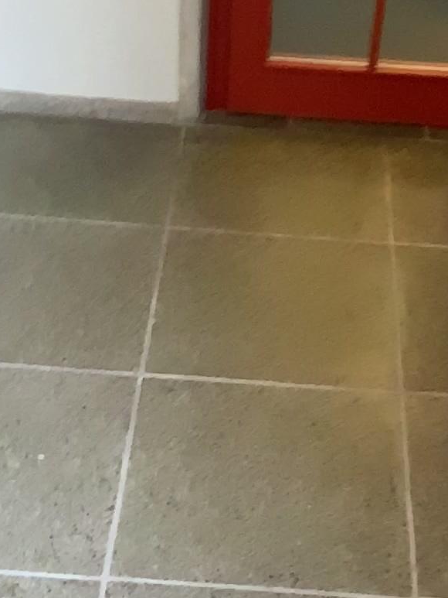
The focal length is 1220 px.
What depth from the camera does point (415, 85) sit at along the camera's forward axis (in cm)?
437

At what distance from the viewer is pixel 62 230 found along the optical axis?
3.88 m

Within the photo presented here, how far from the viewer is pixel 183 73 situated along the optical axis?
4.30 metres

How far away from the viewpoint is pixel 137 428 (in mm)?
3248

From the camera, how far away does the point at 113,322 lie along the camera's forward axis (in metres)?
3.55

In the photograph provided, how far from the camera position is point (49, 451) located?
3.18 meters

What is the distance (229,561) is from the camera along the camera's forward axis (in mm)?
2932

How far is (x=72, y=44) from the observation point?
427cm

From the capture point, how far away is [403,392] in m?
3.38
